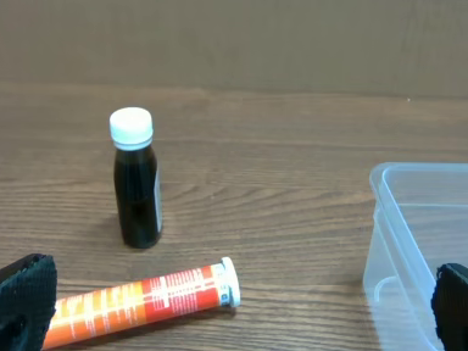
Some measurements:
Prompt: Is more or less of the white cap at column 129, row 118 found on the photo's right half than on its left half?
Response: Less.

Prompt: Suppose two grippers wait at opposite side edges of the image. Which one, left or right, has the longer reach to the bottle at column 138, row 195?
Response: Right.

Prompt: Would taping a card over the left half of the image leave the orange tube mostly uncovered?
Response: No.

